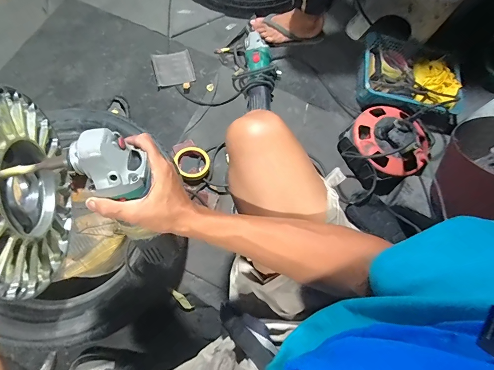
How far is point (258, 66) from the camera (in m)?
0.863
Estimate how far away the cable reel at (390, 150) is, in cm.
81.2
